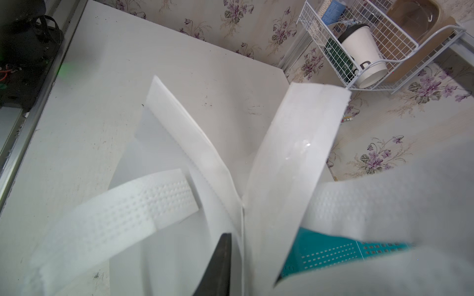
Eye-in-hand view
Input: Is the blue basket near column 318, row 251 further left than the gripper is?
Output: No
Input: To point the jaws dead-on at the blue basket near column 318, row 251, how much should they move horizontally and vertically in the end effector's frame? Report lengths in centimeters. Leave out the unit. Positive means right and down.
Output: 18.2, 28.5
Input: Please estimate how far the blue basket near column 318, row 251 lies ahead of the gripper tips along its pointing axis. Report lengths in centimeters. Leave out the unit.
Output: 18.2
